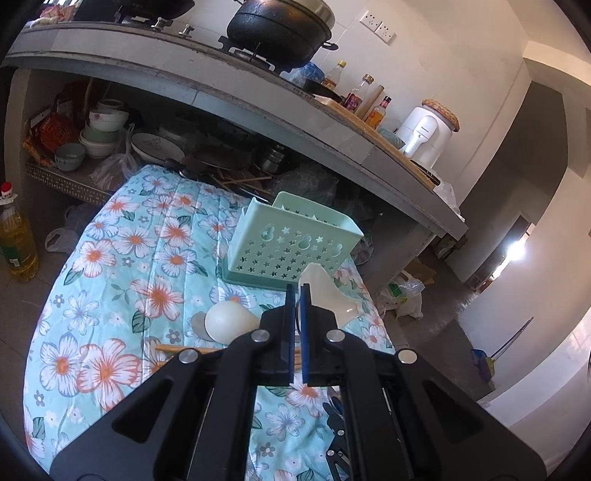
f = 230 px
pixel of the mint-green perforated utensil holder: column 293, row 240
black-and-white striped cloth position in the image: not in frame
